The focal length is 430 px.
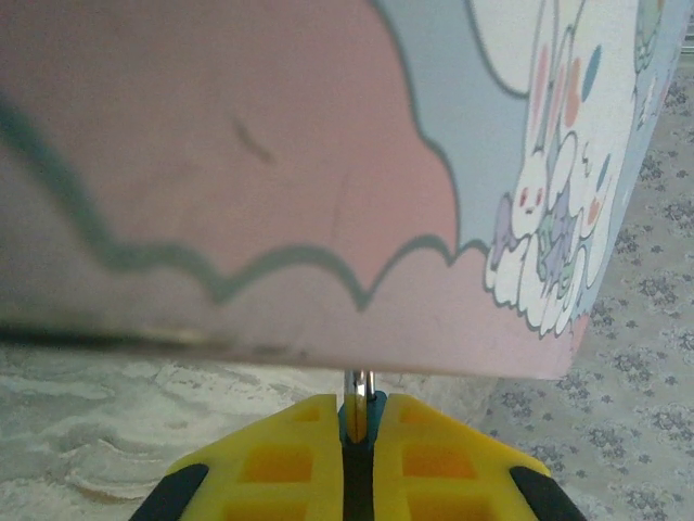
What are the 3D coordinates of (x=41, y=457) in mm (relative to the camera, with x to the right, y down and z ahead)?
(-67, 43, 93)

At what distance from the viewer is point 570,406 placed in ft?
1.96

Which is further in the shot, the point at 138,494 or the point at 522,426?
the point at 522,426

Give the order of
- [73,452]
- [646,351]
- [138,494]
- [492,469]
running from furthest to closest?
1. [646,351]
2. [138,494]
3. [73,452]
4. [492,469]

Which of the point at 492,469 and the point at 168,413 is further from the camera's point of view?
the point at 168,413

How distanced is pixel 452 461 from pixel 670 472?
65.9 cm

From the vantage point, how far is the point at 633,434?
1.835ft

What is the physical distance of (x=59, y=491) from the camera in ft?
0.32

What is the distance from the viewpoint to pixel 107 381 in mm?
101

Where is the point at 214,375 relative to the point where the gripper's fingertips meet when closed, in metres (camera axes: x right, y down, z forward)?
(-0.043, 0.001, 0.039)

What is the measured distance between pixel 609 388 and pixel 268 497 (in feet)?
2.16

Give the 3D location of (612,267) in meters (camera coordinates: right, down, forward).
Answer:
(0.383, 0.010, 0.603)

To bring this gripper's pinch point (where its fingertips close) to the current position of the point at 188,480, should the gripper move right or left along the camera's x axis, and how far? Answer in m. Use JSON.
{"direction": "left", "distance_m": 0.024}

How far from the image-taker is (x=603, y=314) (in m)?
0.60

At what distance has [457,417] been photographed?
47.4 centimetres

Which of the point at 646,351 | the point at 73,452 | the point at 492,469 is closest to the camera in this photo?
the point at 492,469

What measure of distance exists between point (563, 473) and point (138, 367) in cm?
65.8

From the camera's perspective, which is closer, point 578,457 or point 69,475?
point 69,475

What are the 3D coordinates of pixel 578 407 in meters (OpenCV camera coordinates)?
(0.330, 0.207, 0.594)

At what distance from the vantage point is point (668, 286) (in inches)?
22.38

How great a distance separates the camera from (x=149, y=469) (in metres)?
0.12

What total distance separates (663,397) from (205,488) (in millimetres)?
676

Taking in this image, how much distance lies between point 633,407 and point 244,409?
1.997ft

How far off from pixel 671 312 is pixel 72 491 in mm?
682

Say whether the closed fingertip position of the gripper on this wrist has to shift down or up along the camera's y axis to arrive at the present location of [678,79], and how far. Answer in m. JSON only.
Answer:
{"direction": "up", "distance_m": 0.296}

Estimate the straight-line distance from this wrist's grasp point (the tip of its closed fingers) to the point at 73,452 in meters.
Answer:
0.07

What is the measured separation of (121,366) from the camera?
0.10m
